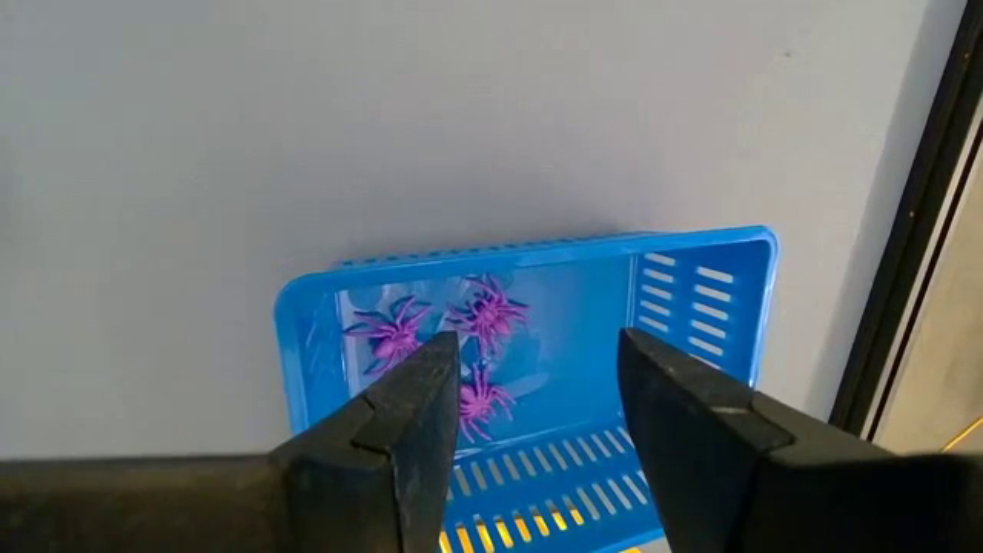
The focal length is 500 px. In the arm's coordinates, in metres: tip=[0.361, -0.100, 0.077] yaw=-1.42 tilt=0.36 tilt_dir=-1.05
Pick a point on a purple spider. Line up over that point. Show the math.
Purple spider: pixel (390, 331)
Spot straight below the gripper: (444, 278)
Offset right in the image ≈ -0.020 m
Offset up in the image ≈ -0.018 m
Image right, in the arm's axes = (cos(yaw), sin(yaw)) = (cos(-1.42), sin(-1.42)) = (0.150, -0.989)
Image up, in the arm's axes = (-sin(yaw), cos(yaw)) = (0.989, 0.150)
Move = offset right × image right + offset up × image up = -0.020 × (0.150, -0.989) + (-0.018) × (0.989, 0.150) = (-0.021, 0.017) m
Goal = tip + move = (0.361, -0.100) + (-0.021, 0.017) = (0.340, -0.083) m
Distance to move = √((-0.021)² + 0.017²) = 0.027 m
Lined up already (within 0.02 m)? 0.027 ≥ 0.02, so no
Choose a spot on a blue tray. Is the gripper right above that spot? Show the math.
Blue tray: pixel (538, 300)
Spot straight below the gripper: (444, 278)
Offset right in the image ≈ 0.038 m
Offset up in the image ≈ -0.013 m
Image right, in the arm's axes = (cos(yaw), sin(yaw)) = (cos(-1.42), sin(-1.42)) = (0.150, -0.989)
Image up, in the arm's axes = (-sin(yaw), cos(yaw)) = (0.989, 0.150)
Move = offset right × image right + offset up × image up = 0.038 × (0.150, -0.989) + (-0.013) × (0.989, 0.150) = (-0.007, -0.040) m
Goal = tip + move = (0.361, -0.100) + (-0.007, -0.040) = (0.354, -0.140) m
Distance to move = √((-0.007)² + (-0.040)²) = 0.041 m
Lined up (within 0.02 m)? 0.041 ≥ 0.02, so no
